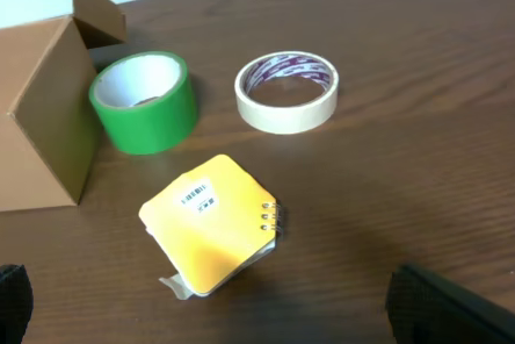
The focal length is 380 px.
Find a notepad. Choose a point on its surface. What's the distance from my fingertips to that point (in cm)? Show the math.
Where the fingertips would meet: pixel (205, 292), depth ≈ 9.5 cm
Notepad: pixel (211, 217), depth ≈ 25.1 cm
Ahead = object depth - fingertip depth = 25.1 - 9.5 = 15.6 cm
Right of the fingertips ≈ 0.4 cm
Down from the fingertips ≈ 0.8 cm
Distance = √(ahead² + right² + down²) = √(15.6² + 0.4² + 0.8²) = 15.6 cm
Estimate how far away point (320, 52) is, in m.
0.395
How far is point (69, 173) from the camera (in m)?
0.299
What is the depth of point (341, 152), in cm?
29.4
